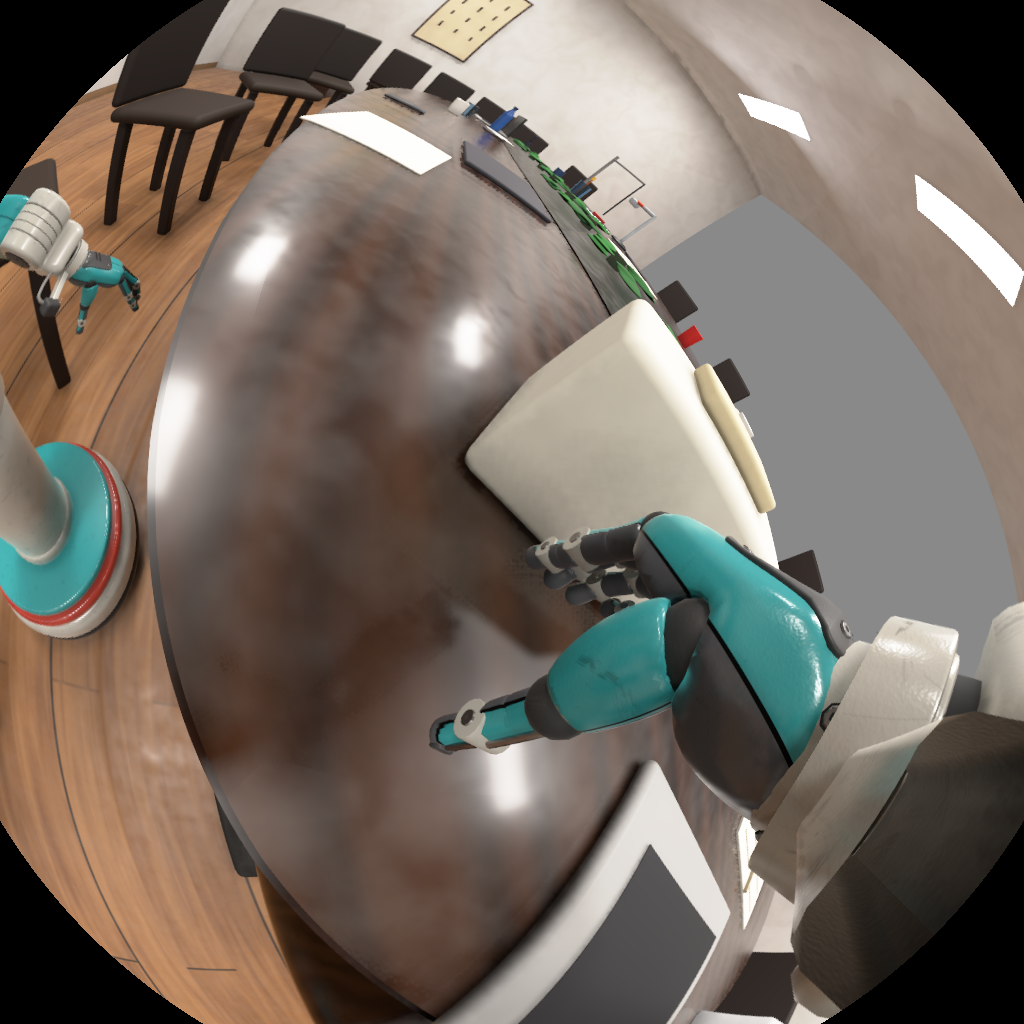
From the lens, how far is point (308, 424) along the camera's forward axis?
13.1cm

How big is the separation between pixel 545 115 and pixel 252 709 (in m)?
5.866

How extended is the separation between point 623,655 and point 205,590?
4.76 inches

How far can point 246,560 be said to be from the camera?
0.323 feet

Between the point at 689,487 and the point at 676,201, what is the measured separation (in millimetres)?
6688

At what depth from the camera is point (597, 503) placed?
16.6 cm

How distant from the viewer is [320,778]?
0.280ft

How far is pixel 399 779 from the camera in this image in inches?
4.06

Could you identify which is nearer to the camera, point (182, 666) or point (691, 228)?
point (182, 666)

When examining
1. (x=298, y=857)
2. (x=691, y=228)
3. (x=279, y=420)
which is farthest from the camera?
(x=691, y=228)

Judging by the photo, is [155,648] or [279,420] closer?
[279,420]

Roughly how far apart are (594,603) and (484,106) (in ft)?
14.658

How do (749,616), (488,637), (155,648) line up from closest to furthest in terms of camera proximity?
(749,616)
(488,637)
(155,648)

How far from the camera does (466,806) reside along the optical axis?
0.373ft

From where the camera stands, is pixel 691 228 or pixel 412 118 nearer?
pixel 412 118

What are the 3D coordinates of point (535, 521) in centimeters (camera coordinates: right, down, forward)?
(1.2, 0.5, 18.9)

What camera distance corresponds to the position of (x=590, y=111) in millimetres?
2537

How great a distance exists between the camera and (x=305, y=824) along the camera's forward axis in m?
0.073

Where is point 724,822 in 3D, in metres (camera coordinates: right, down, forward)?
(0.246, 0.359, 0.253)

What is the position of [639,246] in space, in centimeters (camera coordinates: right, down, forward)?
(218.3, -454.5, 473.3)

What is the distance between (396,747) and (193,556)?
9.8 centimetres

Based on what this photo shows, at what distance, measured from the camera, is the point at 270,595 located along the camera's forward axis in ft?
0.330

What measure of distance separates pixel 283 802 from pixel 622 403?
0.188 metres
